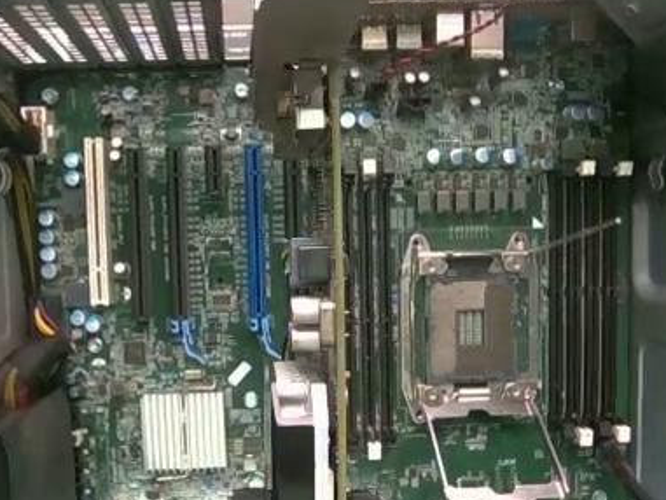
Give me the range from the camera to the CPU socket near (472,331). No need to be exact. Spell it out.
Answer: Fifteen inches
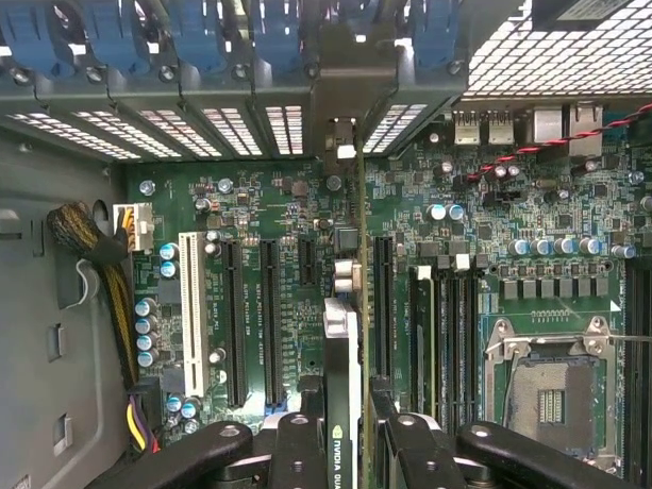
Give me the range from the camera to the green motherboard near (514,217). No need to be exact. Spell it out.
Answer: Nine inches
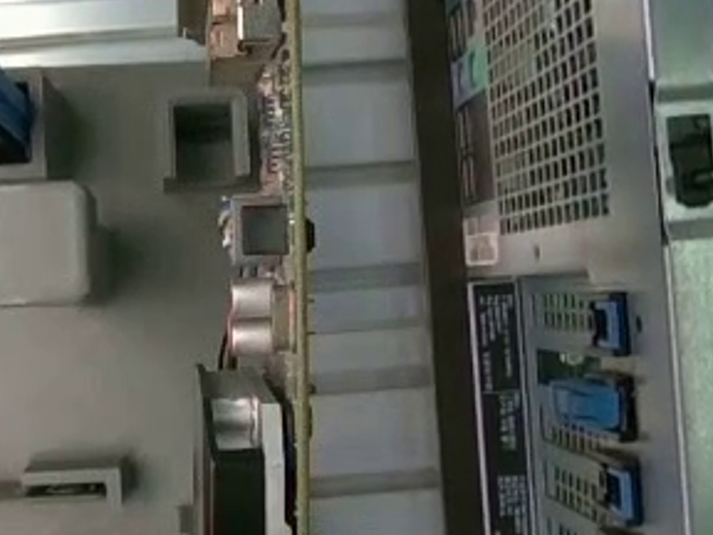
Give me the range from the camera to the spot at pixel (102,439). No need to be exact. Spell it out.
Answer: Fourteen inches
